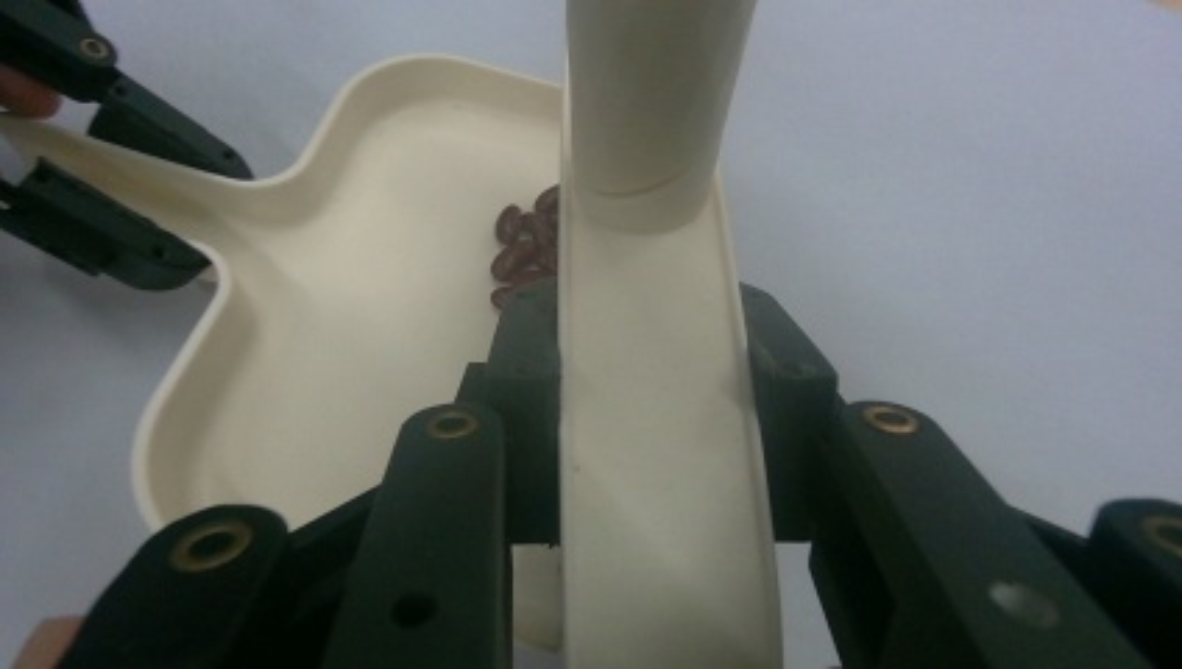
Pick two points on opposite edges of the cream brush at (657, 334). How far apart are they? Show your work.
Physical size ≈ 2.6 cm
Opposite edges: (563, 337), (747, 332)
Size in pixels = sqrt((747 - 563)^2 + (337 - 332)^2) = 184 px
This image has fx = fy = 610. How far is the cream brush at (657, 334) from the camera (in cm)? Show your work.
Distance from the camera = focal length * physical size / size in pixels = 610 * 2.6 / 184 = 8.6 cm
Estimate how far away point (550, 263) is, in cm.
19.2
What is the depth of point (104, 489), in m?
0.157
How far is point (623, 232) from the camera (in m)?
0.096
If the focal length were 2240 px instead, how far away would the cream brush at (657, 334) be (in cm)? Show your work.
Distance from the camera = focal length * physical size / size in pixels = 2240 * 2.6 / 184 = 31.7 cm
